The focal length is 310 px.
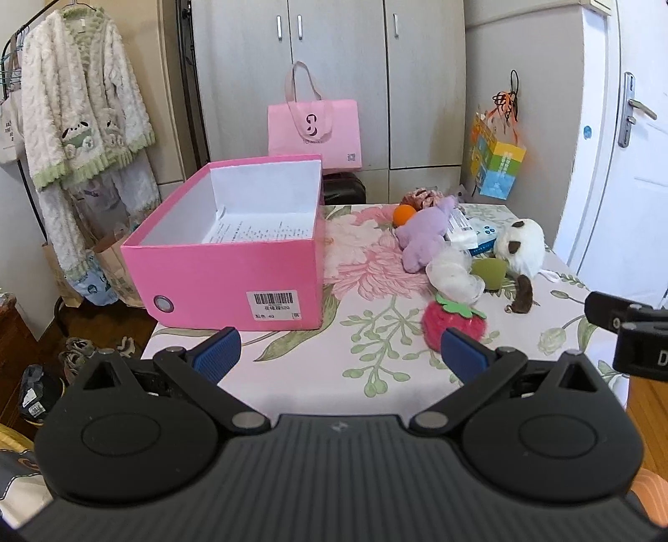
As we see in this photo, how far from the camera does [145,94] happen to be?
973 mm

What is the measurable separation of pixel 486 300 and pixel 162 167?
132.1cm

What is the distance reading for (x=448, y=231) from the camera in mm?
414

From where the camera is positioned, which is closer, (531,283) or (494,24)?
(531,283)

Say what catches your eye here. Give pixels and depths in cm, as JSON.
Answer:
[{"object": "red strawberry plush", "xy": [453, 319], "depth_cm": 27.6}, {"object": "floral table", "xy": [376, 371], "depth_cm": 27.1}, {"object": "open pink box", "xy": [234, 271], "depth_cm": 27.3}]

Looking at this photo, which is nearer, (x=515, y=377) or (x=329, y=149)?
(x=515, y=377)

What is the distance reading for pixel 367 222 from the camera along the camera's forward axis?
51.9 centimetres

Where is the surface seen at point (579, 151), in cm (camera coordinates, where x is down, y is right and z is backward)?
(-26.8, 61.6, -58.0)

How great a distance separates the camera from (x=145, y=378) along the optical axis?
77 mm

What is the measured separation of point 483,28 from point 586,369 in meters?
1.312

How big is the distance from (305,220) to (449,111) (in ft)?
3.142

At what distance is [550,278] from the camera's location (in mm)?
363

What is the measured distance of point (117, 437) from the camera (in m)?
0.041

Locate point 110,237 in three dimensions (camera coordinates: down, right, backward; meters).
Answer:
(-0.081, -0.941, -1.044)

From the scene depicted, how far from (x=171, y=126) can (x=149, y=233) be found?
102.9 centimetres

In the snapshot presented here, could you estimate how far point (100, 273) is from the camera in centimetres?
100.9

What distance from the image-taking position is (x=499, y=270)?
0.348 meters

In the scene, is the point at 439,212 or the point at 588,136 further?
the point at 588,136
